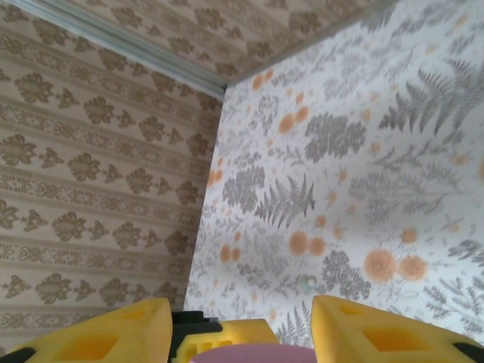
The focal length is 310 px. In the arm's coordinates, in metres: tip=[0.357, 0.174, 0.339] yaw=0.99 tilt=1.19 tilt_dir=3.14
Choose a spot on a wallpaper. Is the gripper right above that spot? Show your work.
Wallpaper: at (350, 184)
Spot straight below the gripper: right of the image
Gap right in the image ~ -0.157 m
Gap up in the image ~ 0.202 m
Image right, in the arm's axes = (cos(yaw), sin(yaw)) = (cos(0.99), sin(0.99)) = (0.549, 0.836)
Image up, in the arm's axes = (-sin(yaw), cos(yaw)) = (-0.836, 0.549)
Move = gap right * image right + gap up * image up = -0.157 * (0.549, 0.836) + 0.202 * (-0.836, 0.549) = (-0.255, -0.020) m
New position = tip + move = (0.357, 0.174) + (-0.255, -0.020) = (0.102, 0.154) m
Length of the move = sqrt((-0.255)**2 + (-0.020)**2) = 0.256 m
Lined up (within 0.02 m)? 0.256 >= 0.02, so no
